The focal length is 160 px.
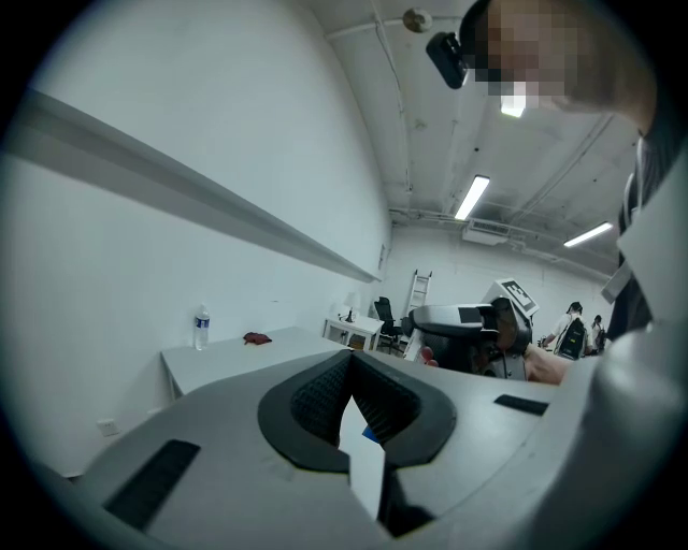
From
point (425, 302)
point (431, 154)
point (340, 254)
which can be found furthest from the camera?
point (425, 302)

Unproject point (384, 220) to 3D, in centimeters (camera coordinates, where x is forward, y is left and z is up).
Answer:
(313.8, -78.3, 106.8)

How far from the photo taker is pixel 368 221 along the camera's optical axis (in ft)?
7.001

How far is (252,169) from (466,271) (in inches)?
174.12

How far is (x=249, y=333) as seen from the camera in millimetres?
873

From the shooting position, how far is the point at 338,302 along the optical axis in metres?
2.080

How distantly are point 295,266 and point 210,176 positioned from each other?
82.7 centimetres

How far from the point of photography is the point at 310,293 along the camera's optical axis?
1.433 metres

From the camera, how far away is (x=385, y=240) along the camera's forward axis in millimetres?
3536

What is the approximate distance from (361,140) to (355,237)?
110.8 centimetres

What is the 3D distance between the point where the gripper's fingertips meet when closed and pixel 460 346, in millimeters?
135

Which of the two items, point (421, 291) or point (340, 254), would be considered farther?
point (421, 291)

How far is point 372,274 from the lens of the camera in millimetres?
2915

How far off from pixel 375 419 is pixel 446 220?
4.179m

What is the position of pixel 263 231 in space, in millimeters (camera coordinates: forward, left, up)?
(861, 468, 243)

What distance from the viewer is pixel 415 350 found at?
0.510 feet

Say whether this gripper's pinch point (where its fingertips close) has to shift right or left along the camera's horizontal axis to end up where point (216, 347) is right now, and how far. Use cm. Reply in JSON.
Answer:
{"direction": "left", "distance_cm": 64.3}

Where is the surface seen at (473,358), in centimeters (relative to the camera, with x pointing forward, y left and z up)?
(14.5, -14.6, -9.7)

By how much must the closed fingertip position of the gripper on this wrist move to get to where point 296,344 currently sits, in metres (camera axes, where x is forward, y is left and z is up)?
(0.862, 0.325, -0.403)

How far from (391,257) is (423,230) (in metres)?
1.104

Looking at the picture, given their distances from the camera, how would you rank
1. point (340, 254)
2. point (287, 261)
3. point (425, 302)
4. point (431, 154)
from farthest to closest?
point (425, 302)
point (431, 154)
point (340, 254)
point (287, 261)

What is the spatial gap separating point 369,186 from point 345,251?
103.3cm

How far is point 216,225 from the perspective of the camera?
60.3 centimetres

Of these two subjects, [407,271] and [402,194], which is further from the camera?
[407,271]

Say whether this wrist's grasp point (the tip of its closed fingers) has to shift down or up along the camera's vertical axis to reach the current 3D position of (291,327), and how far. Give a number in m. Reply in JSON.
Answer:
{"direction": "down", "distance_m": 0.383}

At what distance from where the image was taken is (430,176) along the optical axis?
7.747 ft

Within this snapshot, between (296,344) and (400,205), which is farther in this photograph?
(400,205)
